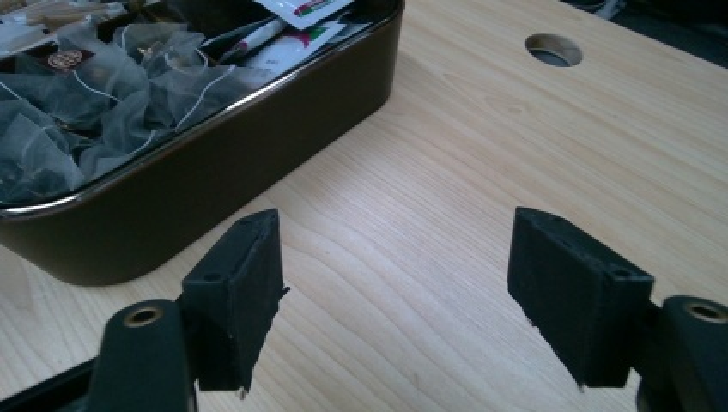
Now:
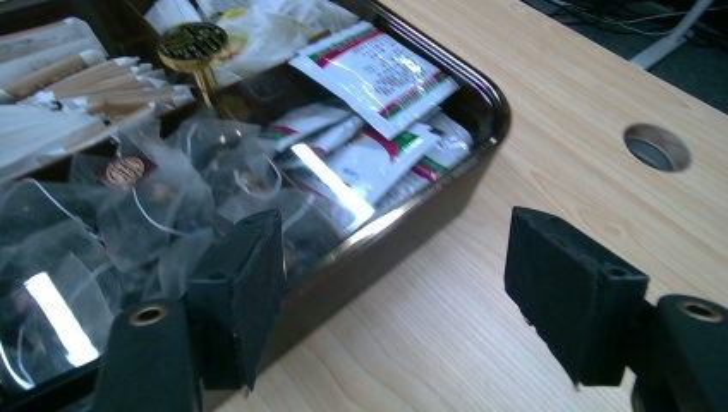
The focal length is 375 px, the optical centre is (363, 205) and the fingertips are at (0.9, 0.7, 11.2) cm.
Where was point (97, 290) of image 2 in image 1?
[47, 140]
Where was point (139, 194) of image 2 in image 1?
[79, 73]
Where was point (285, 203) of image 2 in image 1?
[210, 73]
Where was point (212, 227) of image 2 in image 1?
[145, 90]
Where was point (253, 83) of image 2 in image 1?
[182, 1]
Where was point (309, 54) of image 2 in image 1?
out of view
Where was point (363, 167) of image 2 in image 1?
[281, 56]
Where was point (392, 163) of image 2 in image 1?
[305, 48]
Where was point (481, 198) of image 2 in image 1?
[399, 95]
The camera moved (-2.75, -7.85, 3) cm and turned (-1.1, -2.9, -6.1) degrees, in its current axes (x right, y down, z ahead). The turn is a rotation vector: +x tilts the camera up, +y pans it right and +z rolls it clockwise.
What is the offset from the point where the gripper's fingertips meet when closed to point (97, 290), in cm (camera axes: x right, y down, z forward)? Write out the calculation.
Same point in image 1: (47, 140)
Lens distortion: small
Without the rotation = (47, 140) rotated by (1.1, 2.9, 6.1) degrees = (85, 104)
Shift in y = 104 - 290 = -186 px
Pixels from centre = 104 - 205 = -101 px
Depth = (focal length * move down - pixels from centre * move ahead) / shift = (375 * (-7.85) - (-101) * 3) / (-186) = (-2943.75 - (-303)) / (-186) = -2640.75 / (-186) = 14.2 cm
Right of the camera ~ -10.2 cm
Down from the camera ~ 3.3 cm
From the fingertips = (right, down, depth) - fingertips = (-10.2, 3.3, 14.2) - (0.9, 0.7, 11.2) = (-11.1, 2.6, 3.0) cm
Between the fingers? no
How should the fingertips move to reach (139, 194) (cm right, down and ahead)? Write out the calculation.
Same point in image 1: (79, 73)
Lens distortion: small
Without the rotation = (79, 73) rotated by (1.1, 2.9, 6.1) degrees = (121, 42)
Shift in y = 42 - 194 = -152 px
Pixels from centre = 42 - 205 = -163 px
Depth = (focal length * move down - pixels from centre * move ahead) / shift = (375 * (-7.85) - (-163) * 3) / (-152) = (-2943.75 - (-489)) / (-152) = -2454.75 / (-152) = 16.1 cm
Right of the camera = (x - centre x) * depth / focal length = (139 - 363) * 16.1 / 375 = -9.6 cm
Down from the camera = (y - centre y) * depth / focal length = (194 - 205) * 16.1 / 375 = -0.5 cm
From the fingertips = (right, down, depth) - fingertips = (-9.6, -0.5, 16.1) - (0.9, 0.7, 11.2) = (-10.5, -1.2, 4.9) cm
Between the fingers? no
